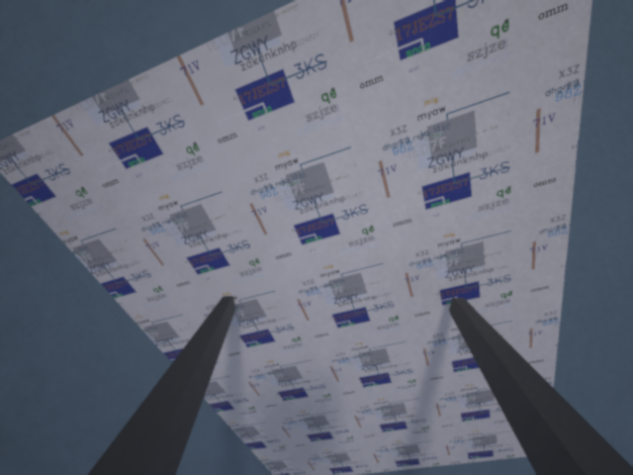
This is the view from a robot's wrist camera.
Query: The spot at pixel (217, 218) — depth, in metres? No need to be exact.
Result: Around 0.11 m.
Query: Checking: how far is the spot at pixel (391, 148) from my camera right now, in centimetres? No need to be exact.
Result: 10 cm or so.
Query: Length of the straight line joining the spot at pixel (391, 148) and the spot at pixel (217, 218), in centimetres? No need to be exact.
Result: Somewhere around 7 cm.
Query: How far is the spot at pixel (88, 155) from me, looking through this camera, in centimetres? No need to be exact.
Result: 10 cm.
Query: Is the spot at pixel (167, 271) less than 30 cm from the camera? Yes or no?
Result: Yes.
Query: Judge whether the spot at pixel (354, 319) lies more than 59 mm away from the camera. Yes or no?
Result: Yes.
